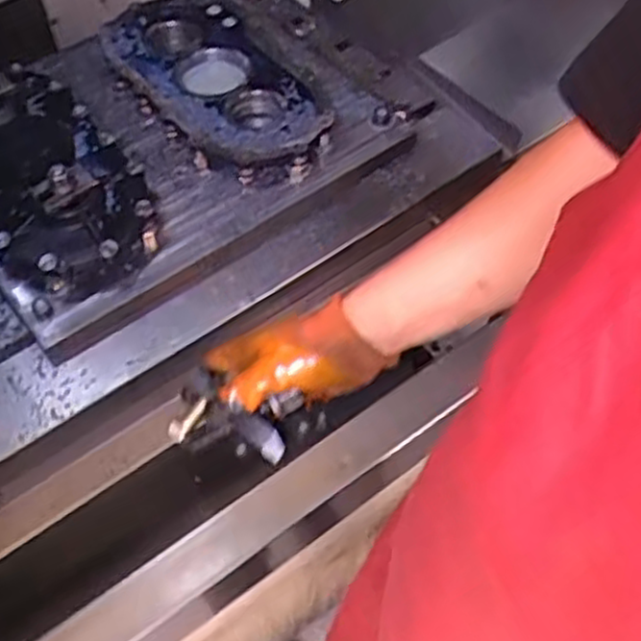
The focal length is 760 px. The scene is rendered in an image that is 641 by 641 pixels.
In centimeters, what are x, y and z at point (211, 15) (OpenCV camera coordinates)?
(-17.2, -47.3, 122.2)

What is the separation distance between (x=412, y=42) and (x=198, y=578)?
99.7cm

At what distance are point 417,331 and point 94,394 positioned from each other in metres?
0.474

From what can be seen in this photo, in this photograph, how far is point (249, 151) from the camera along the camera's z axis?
1036mm

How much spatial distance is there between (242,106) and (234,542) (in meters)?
0.618

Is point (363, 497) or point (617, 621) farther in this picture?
point (363, 497)

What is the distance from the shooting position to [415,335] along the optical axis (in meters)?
0.580

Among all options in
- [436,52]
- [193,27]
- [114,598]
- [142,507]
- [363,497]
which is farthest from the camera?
[436,52]

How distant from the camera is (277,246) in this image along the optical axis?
1.038 m

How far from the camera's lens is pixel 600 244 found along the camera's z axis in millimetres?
332

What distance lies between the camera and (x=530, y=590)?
0.997 feet

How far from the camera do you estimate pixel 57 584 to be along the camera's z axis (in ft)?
3.295

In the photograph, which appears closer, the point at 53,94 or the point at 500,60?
the point at 53,94

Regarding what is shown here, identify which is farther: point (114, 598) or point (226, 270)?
point (226, 270)

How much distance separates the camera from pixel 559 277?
1.198 ft

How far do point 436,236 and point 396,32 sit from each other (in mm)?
922

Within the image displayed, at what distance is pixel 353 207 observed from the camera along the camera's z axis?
42.08 inches

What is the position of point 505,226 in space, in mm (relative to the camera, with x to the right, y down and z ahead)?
(127, -64, 544)

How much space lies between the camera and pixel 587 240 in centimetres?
35.0

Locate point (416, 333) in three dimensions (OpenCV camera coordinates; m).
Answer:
(0.071, 0.011, 0.578)

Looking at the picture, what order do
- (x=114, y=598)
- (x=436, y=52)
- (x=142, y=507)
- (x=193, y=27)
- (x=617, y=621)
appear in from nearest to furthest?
(x=617, y=621) < (x=114, y=598) < (x=142, y=507) < (x=193, y=27) < (x=436, y=52)

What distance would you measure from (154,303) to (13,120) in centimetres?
31.7

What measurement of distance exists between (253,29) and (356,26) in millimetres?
213
